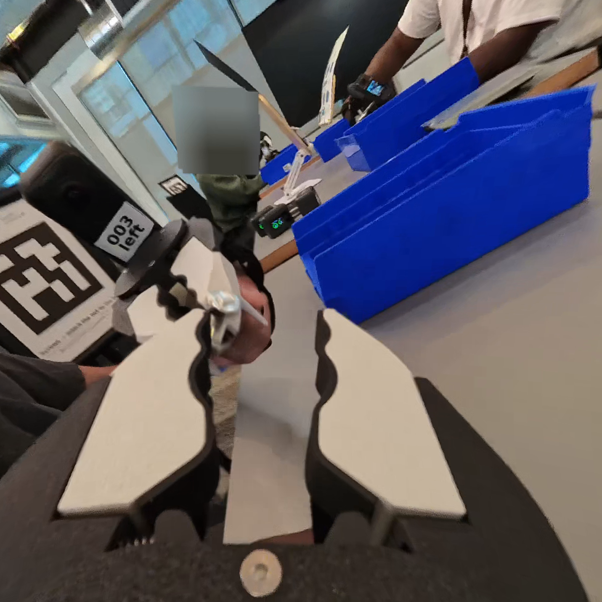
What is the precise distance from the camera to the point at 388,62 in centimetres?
134.7

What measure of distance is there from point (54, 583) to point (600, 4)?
1.475 metres

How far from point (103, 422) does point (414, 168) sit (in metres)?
0.559

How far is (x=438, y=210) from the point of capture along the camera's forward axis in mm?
366

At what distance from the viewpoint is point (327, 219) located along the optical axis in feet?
1.821

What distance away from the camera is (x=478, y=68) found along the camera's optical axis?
101.2 cm

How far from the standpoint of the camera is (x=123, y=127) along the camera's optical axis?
4619 millimetres

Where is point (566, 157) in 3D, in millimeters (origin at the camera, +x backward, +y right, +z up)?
(-369, 246, 130)

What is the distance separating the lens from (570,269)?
31.9 cm

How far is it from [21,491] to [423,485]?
0.250 ft

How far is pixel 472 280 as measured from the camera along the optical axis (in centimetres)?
37.6

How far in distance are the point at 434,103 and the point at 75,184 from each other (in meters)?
0.891

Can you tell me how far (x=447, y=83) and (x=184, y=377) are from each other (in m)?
0.997

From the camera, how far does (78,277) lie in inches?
23.76

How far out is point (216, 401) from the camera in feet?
2.833

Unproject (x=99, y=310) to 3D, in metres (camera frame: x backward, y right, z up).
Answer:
(-0.618, -0.394, -0.023)

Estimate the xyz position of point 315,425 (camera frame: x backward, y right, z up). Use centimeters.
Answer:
(-7.6, 0.3, -2.9)

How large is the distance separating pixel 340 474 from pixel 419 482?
0.050 ft
